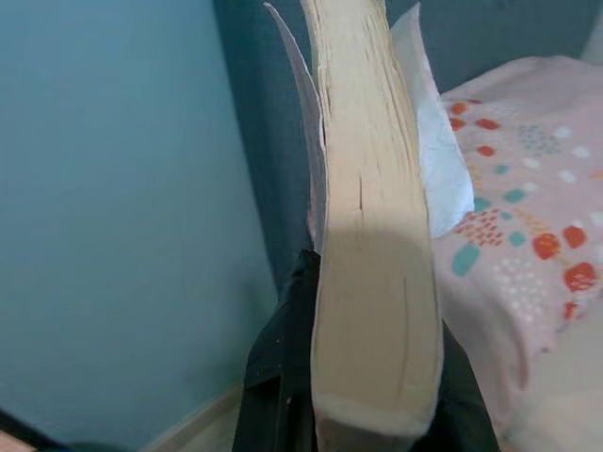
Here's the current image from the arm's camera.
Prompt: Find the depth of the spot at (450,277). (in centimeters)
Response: The spot at (450,277) sits about 41.5 centimeters away.

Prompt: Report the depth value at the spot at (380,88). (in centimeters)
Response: It's about 9.7 centimeters away.

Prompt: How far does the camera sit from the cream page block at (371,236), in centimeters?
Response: 7.2 centimeters.

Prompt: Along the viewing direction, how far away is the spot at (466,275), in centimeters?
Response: Roughly 41.1 centimeters from the viewpoint.

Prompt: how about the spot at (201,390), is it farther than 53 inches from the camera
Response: No.

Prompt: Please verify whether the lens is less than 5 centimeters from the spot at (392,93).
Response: No.

